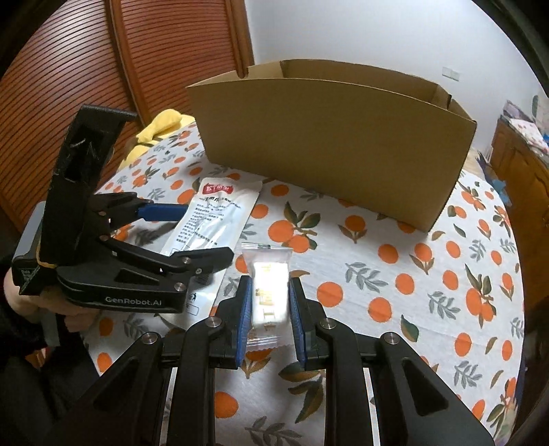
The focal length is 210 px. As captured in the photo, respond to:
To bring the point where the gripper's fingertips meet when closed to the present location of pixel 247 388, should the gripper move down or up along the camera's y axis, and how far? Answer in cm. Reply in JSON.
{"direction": "down", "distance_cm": 6.9}

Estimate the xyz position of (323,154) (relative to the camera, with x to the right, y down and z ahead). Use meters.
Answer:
(0.050, -0.067, 0.182)

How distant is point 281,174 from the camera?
23.4 cm

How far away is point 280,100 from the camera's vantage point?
0.161 meters

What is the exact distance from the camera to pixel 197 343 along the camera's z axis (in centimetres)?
6.3

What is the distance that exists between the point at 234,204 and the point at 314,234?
8.7 cm

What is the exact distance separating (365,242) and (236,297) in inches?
5.12

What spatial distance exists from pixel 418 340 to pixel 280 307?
4.40 inches

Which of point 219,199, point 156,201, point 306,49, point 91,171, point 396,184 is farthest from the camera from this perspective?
point 306,49

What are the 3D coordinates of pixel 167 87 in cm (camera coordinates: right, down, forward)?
(-44.4, -61.1, 69.9)

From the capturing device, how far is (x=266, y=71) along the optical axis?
0.993ft

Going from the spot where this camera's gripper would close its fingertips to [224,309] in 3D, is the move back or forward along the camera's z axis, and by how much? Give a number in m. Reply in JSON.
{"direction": "back", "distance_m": 0.042}

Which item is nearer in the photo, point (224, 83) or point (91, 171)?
point (91, 171)

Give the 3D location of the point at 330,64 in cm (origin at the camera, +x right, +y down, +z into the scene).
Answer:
(10.9, -28.8, 27.9)

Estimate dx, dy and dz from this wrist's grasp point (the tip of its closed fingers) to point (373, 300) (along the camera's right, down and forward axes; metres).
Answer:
(0.078, 0.018, 0.009)

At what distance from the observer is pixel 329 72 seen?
29.2cm

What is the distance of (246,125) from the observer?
20.5cm

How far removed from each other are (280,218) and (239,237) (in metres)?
0.044

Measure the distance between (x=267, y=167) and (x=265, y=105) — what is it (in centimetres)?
7.9

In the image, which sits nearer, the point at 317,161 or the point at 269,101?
the point at 269,101

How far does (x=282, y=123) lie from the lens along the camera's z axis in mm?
180

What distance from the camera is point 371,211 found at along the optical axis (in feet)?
0.643

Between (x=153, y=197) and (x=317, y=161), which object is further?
(x=153, y=197)

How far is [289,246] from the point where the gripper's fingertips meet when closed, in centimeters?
5.9

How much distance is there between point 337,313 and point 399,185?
4.67 inches

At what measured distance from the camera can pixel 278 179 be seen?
24.5 centimetres

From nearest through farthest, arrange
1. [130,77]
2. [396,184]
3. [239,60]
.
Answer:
1. [396,184]
2. [130,77]
3. [239,60]
